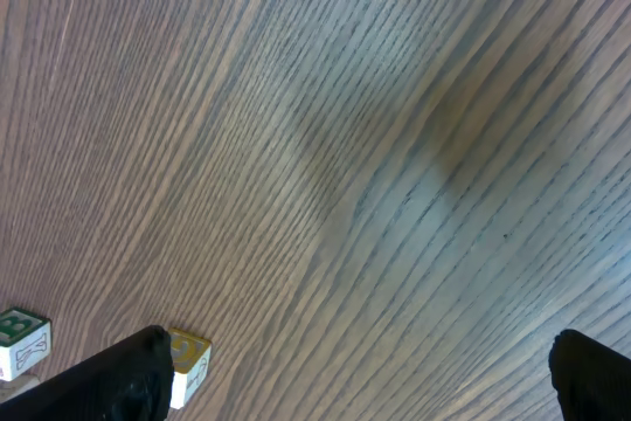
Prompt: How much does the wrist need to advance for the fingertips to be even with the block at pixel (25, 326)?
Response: 12.7 centimeters

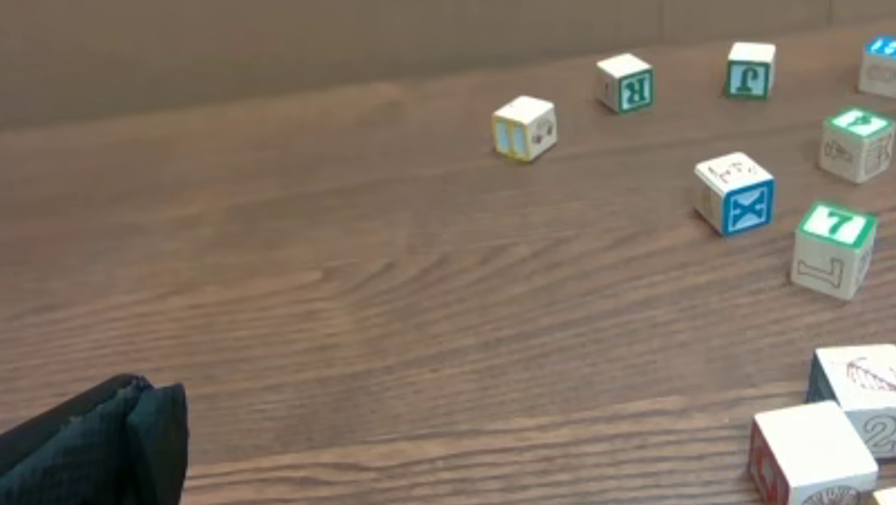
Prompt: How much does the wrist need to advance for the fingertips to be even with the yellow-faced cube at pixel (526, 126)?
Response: 35.4 centimeters

